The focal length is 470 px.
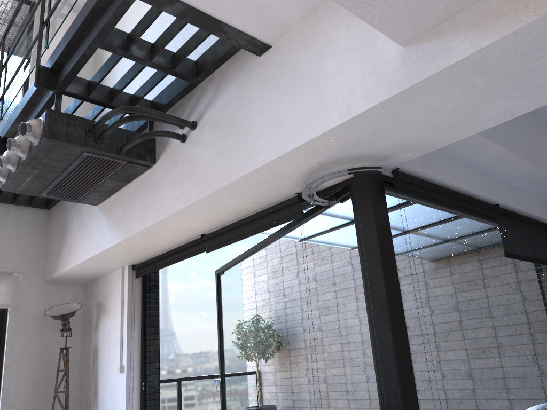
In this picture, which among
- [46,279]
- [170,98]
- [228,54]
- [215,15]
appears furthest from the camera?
[46,279]

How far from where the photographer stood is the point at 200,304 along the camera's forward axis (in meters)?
41.9

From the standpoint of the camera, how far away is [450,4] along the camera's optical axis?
1.61 m

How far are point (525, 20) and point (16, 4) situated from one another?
5.62 meters

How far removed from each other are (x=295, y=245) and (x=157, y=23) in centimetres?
161

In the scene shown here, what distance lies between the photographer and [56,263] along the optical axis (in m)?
4.47

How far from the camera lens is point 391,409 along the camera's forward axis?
85.9 inches

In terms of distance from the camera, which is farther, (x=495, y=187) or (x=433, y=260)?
(x=495, y=187)

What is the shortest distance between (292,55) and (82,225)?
105 inches

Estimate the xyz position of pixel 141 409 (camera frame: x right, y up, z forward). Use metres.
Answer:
(-1.09, -1.63, 3.93)

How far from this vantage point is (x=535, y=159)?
3.21 metres

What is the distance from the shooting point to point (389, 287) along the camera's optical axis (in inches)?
91.5

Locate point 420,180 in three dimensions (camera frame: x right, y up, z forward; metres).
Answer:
(0.82, 0.18, 2.64)

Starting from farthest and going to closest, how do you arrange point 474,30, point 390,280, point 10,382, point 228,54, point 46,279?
point 46,279, point 10,382, point 228,54, point 390,280, point 474,30

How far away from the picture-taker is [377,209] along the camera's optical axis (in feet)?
8.04

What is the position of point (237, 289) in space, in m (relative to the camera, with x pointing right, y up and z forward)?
(-0.32, -0.68, 4.17)

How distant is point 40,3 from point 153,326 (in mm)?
2690

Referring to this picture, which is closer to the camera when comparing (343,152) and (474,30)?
(474,30)

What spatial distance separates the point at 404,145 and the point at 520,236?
1830 mm

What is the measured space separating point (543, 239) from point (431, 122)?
2.42 m

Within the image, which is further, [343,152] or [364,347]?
[364,347]

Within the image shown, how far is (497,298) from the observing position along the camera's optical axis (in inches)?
126

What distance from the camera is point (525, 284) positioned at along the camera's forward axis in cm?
360
